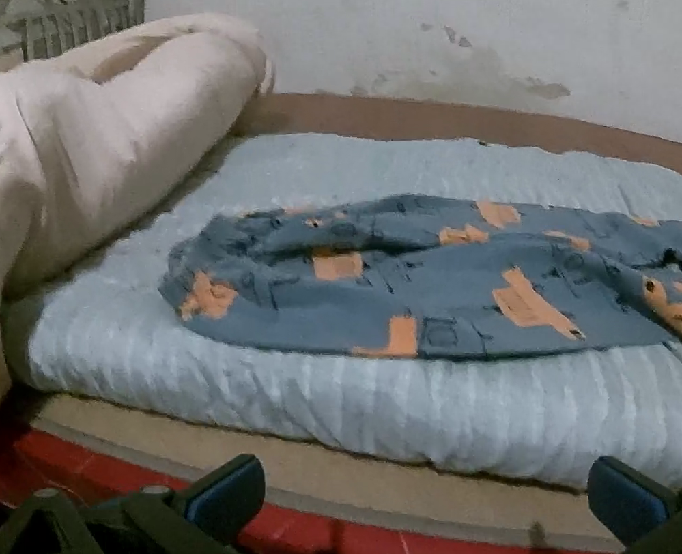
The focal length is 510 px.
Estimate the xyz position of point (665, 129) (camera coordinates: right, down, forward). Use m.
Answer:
(1.007, -0.510, 1.337)

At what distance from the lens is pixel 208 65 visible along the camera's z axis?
729mm

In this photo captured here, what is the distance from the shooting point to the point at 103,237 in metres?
0.476

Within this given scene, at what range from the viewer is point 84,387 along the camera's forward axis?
12.84 inches

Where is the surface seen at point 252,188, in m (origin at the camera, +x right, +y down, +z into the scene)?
(-0.112, -0.110, 0.621)

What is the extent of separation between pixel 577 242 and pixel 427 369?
21.8 centimetres

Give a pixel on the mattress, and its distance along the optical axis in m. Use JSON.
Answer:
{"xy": [491, 411], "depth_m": 0.251}

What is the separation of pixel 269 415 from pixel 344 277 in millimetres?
124

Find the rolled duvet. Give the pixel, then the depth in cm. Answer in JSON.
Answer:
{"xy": [13, 193], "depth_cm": 32.6}

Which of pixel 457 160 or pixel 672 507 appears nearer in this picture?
pixel 672 507

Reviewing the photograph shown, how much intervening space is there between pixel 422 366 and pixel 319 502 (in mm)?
97

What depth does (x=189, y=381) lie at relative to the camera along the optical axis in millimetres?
301

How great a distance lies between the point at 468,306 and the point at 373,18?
1428mm

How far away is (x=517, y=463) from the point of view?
9.75 inches

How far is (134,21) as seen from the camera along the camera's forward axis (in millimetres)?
1621

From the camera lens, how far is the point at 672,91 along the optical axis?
1275 millimetres

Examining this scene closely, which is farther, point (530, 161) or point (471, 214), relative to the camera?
point (530, 161)

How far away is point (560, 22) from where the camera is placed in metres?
1.309

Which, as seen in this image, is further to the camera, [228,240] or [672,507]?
[228,240]
